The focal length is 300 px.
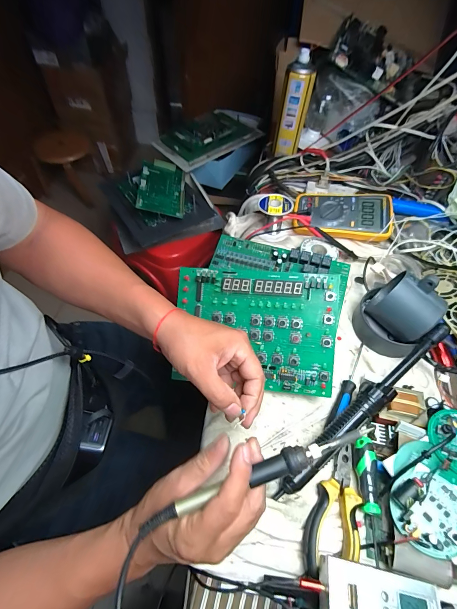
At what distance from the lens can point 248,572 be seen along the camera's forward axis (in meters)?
0.31

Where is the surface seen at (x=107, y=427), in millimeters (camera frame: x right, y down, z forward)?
(-161, 163, 402)

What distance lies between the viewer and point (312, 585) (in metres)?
0.28

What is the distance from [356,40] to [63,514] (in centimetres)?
109.4

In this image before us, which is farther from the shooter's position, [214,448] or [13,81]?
[13,81]

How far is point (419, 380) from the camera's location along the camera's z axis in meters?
0.43

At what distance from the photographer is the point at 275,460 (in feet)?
0.85

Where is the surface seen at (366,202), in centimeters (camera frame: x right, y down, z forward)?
(26.1, -19.3, 57.2)

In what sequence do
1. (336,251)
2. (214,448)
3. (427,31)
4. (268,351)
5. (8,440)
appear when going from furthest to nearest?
(427,31)
(336,251)
(268,351)
(8,440)
(214,448)

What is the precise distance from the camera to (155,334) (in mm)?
318

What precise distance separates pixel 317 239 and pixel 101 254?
1.202 feet

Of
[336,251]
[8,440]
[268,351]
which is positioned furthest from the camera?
[336,251]

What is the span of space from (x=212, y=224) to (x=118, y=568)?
0.80 meters

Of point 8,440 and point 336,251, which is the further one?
point 336,251

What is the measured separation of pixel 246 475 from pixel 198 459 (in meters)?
0.05

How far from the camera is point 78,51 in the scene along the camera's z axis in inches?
47.48

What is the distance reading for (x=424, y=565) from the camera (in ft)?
0.95

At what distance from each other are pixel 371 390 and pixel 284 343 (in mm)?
117

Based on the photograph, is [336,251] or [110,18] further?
[110,18]

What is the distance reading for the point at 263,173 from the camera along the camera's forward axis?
0.71m

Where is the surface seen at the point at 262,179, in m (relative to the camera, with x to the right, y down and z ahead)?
(0.080, -0.292, 0.707)

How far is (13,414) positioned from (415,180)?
0.79 meters

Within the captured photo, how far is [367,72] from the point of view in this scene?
69.3 centimetres
